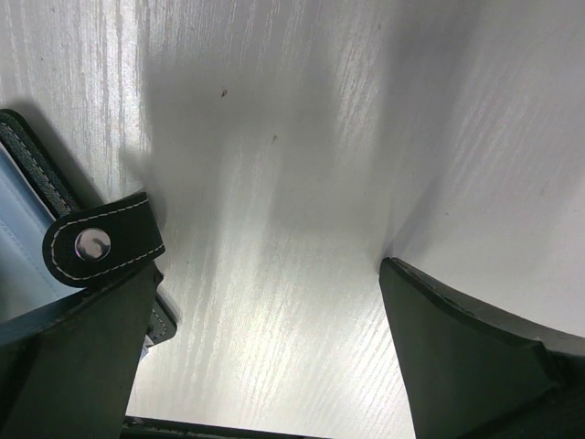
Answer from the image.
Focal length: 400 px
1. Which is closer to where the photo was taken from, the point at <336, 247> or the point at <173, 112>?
The point at <173, 112>
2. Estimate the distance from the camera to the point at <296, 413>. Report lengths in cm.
Around 20.3 centimetres
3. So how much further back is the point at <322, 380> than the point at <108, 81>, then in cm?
Around 7.6 centimetres
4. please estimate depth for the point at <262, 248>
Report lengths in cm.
Around 14.7 centimetres
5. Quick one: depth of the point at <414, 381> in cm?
Around 11.7 centimetres
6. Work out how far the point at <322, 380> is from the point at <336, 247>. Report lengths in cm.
Around 7.8 centimetres
